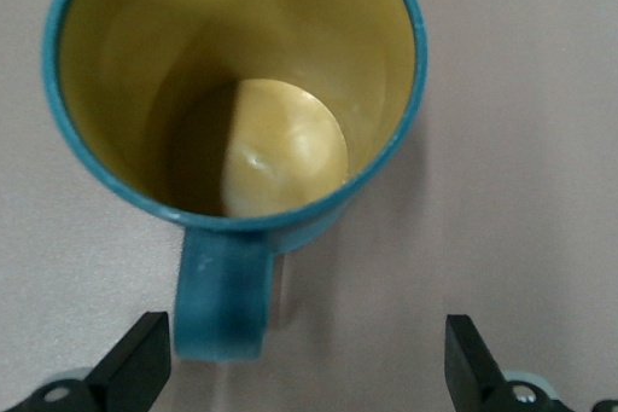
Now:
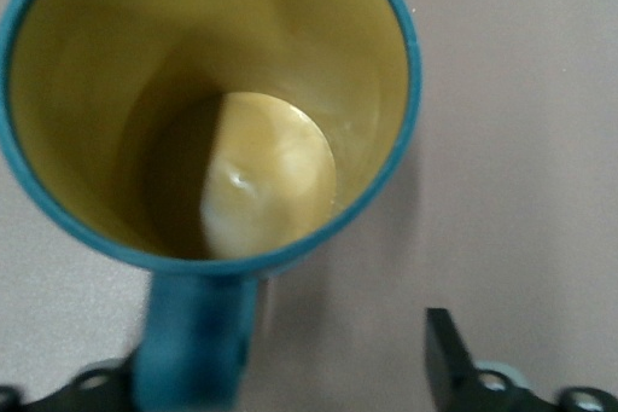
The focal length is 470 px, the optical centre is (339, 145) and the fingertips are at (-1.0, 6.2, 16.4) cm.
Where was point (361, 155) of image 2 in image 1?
[369, 136]
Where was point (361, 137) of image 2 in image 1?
[369, 119]
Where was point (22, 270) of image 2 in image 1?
[59, 249]
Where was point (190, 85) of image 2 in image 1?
[209, 71]
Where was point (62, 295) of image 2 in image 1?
[96, 272]
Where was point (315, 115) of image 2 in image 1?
[326, 100]
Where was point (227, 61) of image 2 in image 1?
[243, 48]
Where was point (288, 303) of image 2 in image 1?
[301, 284]
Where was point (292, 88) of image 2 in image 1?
[305, 74]
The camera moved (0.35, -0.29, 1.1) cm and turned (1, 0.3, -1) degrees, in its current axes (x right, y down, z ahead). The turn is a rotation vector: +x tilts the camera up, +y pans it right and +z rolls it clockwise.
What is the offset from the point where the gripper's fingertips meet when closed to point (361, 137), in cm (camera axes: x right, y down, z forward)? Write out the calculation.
Same point in image 1: (369, 119)
Lens distortion: small
Corrected for the turn = (369, 119) rotated by (-1, -0.3, 1) degrees = (367, 128)
Disparity in y = 128 - 137 = -9 px, too small to triangulate
Depth ~ 15.2 cm
Right of the camera = (x - centre x) * depth / focal length = (361 - 339) * 15.2 / 470 = 0.7 cm
Down from the camera = (y - centre y) * depth / focal length = (137 - 145) * 15.2 / 470 = -0.3 cm
Offset = (right, down, depth) - fingertips = (0.7, -0.3, 15.2) - (-1.0, 6.2, 16.4) = (1.7, -6.5, -1.2) cm
Between the fingers? no
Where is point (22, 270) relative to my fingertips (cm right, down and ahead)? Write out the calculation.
Same point in image 1: (59, 249)
Lens distortion: small
Corrected for the turn = (59, 249) rotated by (-1, -0.3, 1) degrees = (53, 253)
Disparity in x = 53 - 22 = 31 px
Pixels from centre = 53 - 339 = -286 px
Depth = (focal length * move right - pixels from centre * move ahead) / disparity = (470 * 0.35 - (-286) * 1.1) / 31 = (164.5 - (-314.6)) / 31 = 479.1 / 31 = 15.5 cm
Right of the camera ~ -10.6 cm
Down from the camera ~ 4.2 cm
Offset = (right, down, depth) - fingertips = (-10.6, 4.2, 15.5) - (-1.0, 6.2, 16.4) = (-9.6, -2.0, -0.9) cm
Between the fingers? no
